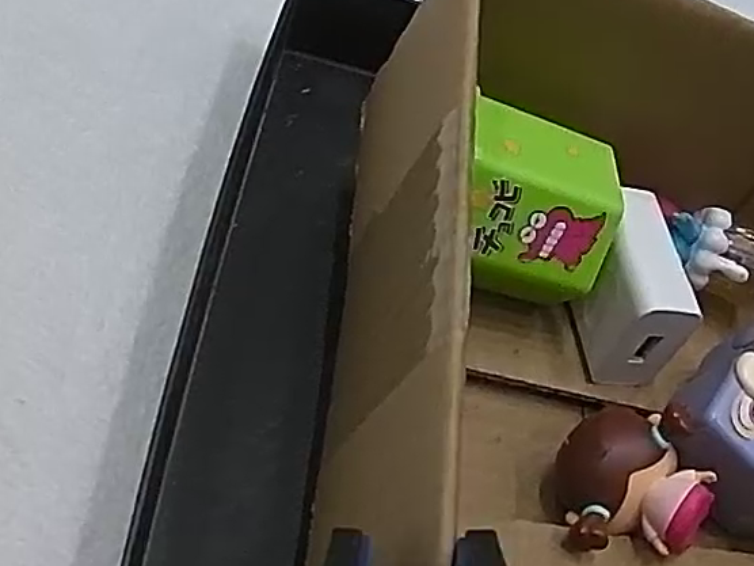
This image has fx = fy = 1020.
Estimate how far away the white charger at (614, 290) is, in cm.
29.4
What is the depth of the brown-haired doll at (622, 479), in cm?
26.8
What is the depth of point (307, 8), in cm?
33.2
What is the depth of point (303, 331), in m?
0.280
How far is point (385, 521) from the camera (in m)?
0.183
